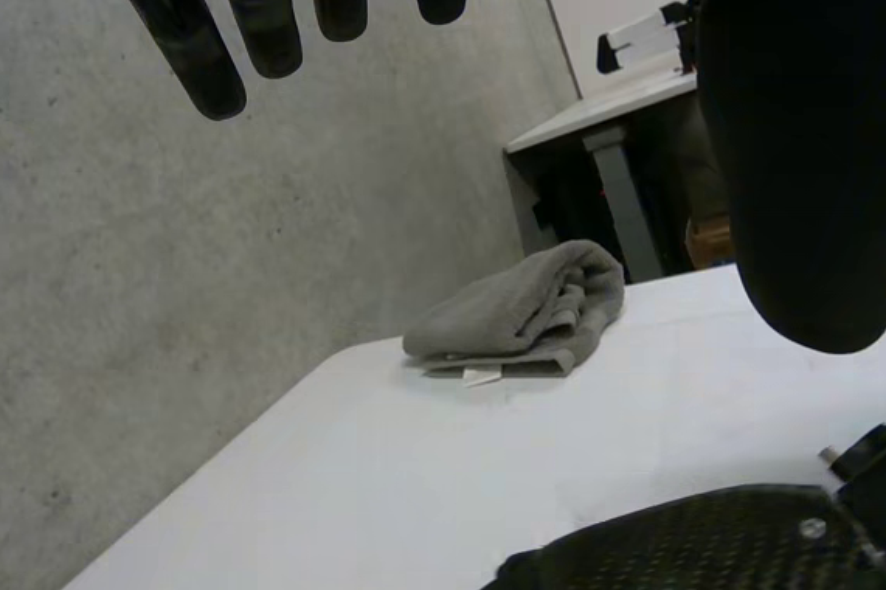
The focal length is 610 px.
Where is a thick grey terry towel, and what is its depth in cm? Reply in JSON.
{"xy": [537, 317], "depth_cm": 61.9}
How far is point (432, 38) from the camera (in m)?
1.554
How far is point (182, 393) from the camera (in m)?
0.723
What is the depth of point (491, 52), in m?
1.907
